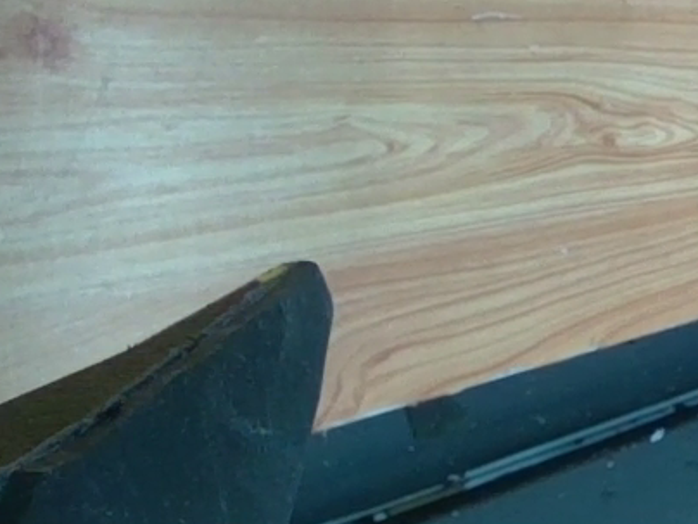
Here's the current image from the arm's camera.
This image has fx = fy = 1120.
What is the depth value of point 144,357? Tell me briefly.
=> 0.116 m.
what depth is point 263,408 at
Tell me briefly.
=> Close to 0.131 m.
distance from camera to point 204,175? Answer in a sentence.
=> I'd say 0.312 m.
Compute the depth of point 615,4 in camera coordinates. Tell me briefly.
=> About 0.371 m.
